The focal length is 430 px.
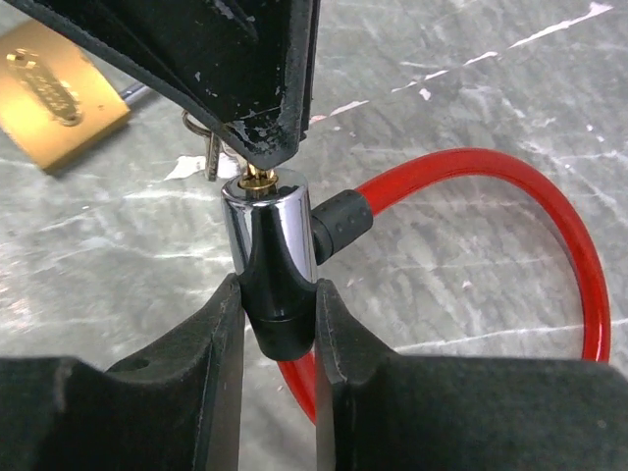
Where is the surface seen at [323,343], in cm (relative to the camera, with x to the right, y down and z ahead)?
(0.2, 2.3, 9.0)

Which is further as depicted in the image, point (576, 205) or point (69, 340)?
point (576, 205)

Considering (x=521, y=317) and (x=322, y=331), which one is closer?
(x=322, y=331)

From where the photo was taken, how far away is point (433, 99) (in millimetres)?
248

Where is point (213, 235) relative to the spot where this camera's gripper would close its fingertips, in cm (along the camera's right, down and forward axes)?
(-3.7, -1.8, 5.1)

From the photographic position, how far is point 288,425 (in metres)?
0.20

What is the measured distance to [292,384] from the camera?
0.555 ft

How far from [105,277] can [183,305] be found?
36 millimetres

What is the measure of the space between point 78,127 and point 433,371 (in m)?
0.19

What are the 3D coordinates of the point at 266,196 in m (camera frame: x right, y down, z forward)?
(-0.013, -0.010, 0.111)

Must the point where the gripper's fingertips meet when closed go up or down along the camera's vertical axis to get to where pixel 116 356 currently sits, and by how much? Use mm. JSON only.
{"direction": "down", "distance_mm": 34}

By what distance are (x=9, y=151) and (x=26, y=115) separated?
2.1 cm

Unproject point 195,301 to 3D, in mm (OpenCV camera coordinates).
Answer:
(-54, 30, 193)

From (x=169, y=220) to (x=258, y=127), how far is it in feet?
0.36

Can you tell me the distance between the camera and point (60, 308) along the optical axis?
0.18 metres

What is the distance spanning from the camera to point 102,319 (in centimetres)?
18.1

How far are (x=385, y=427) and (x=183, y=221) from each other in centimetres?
17.1

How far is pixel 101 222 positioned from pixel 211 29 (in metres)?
0.13

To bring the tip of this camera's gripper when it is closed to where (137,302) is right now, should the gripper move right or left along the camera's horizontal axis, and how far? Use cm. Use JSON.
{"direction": "left", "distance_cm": 6.7}

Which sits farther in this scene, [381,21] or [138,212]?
[381,21]

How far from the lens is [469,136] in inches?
9.93

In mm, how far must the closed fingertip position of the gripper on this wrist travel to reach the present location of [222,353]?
62

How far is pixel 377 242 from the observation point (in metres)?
0.23

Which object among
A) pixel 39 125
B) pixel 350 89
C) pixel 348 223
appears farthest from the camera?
pixel 350 89

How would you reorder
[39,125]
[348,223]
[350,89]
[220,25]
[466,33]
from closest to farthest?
[220,25] < [348,223] < [39,125] < [350,89] < [466,33]

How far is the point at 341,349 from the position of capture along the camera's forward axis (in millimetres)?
84

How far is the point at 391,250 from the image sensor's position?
8.92 inches
